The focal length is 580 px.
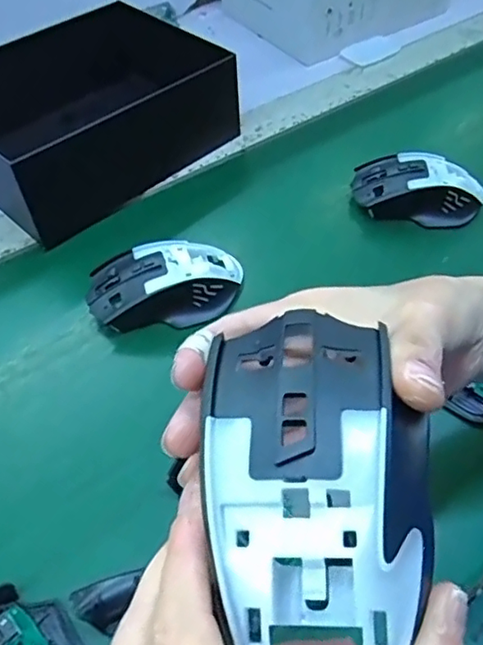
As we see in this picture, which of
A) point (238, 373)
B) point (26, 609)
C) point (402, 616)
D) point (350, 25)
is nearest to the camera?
point (402, 616)

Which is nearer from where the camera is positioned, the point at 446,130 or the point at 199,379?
the point at 199,379

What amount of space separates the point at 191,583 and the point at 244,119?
0.52 metres

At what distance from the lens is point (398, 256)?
51.0 centimetres

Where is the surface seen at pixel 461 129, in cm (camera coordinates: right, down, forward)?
(23.3, -20.4, 59.7)

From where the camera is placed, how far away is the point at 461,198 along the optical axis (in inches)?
18.93

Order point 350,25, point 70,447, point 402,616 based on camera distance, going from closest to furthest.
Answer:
point 402,616 < point 70,447 < point 350,25

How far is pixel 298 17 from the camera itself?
64.8 centimetres

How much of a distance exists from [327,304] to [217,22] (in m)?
0.66

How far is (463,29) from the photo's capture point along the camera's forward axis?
0.71 m

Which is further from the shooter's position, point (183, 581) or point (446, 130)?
point (446, 130)

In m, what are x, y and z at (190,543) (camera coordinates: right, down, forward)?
(-0.014, 0.061, 0.165)

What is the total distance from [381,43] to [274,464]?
67.1cm

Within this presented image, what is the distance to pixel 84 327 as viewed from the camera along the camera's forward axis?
44.7 cm

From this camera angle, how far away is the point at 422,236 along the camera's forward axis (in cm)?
49.3

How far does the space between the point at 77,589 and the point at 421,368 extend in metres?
0.24

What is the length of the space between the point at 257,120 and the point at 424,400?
0.49m

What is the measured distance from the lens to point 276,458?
0.16 metres

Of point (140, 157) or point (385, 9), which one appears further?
point (385, 9)

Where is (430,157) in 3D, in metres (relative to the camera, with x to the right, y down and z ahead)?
(0.163, -0.142, 0.489)

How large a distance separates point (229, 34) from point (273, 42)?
0.231 ft

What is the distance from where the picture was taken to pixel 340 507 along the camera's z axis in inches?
6.21

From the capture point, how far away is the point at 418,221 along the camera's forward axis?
48.8 centimetres
